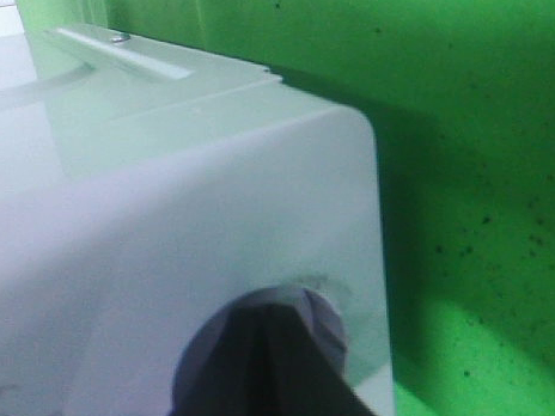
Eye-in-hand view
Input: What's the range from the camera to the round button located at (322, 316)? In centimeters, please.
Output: About 11 cm.
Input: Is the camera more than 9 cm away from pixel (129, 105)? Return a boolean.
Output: True
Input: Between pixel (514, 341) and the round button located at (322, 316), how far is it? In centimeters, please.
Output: Estimated: 4 cm.
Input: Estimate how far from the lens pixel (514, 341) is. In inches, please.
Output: I'd say 4 in.
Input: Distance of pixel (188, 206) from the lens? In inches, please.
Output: Maybe 4 in.
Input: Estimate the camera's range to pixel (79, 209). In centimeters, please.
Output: Looks like 9 cm.
